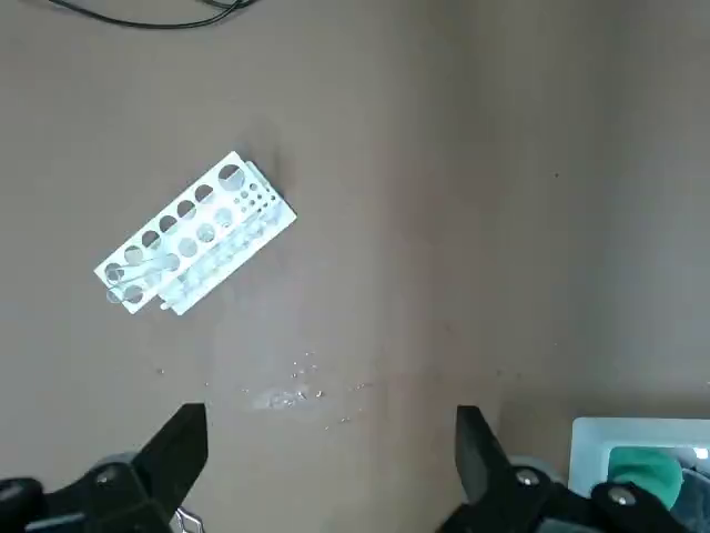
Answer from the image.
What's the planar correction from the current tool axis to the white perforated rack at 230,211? To line the gripper up with the white perforated rack at 230,211 in its own frame, it should move 14.5 cm to the left and 7.7 cm up.
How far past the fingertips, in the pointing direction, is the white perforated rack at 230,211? Something like 35.5 cm.
